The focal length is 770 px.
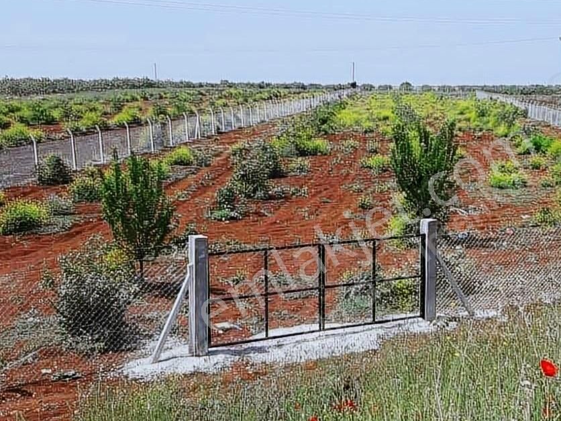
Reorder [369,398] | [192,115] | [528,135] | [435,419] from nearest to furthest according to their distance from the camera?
[435,419] < [369,398] < [528,135] < [192,115]

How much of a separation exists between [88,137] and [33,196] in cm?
1545

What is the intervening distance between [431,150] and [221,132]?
24.4 m

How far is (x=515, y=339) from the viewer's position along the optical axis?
5023 mm

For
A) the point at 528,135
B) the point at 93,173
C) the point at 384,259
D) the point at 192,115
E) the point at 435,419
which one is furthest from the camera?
the point at 192,115

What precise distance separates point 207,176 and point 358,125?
19407 mm

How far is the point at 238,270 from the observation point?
38.8ft

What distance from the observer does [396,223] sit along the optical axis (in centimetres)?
1462

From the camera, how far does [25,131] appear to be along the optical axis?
33.7 metres

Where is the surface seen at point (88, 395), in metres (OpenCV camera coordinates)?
(-1.40, 1.36, 5.87)

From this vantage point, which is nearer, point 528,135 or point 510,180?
point 510,180

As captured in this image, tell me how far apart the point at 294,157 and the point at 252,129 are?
1279 cm

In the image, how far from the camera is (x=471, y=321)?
7457 millimetres

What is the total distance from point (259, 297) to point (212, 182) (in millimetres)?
11798

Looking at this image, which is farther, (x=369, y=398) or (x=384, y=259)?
(x=384, y=259)

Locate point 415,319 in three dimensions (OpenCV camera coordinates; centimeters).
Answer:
(163, 133, 924)

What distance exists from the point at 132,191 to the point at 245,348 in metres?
4.02

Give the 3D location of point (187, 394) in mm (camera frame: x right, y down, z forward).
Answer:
(-728, 1453, 6196)

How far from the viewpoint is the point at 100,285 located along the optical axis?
351 inches

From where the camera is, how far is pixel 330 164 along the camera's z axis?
26.3 meters

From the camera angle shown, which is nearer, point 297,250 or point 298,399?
point 298,399

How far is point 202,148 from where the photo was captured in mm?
30375

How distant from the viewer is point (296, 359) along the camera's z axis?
7403 millimetres
